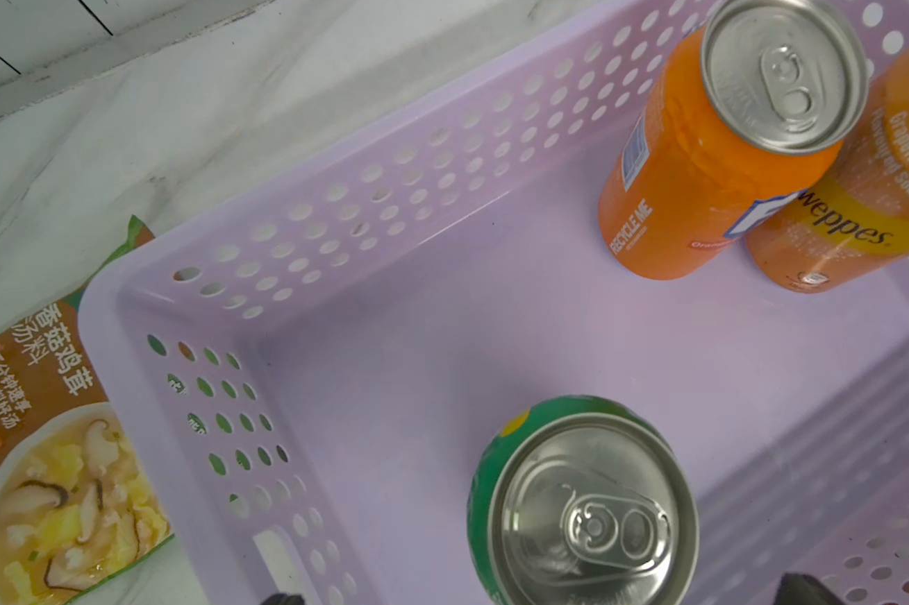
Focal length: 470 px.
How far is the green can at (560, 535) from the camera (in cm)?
12.7
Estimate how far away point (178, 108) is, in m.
0.242
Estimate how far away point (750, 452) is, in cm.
23.6
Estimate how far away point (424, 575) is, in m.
0.214
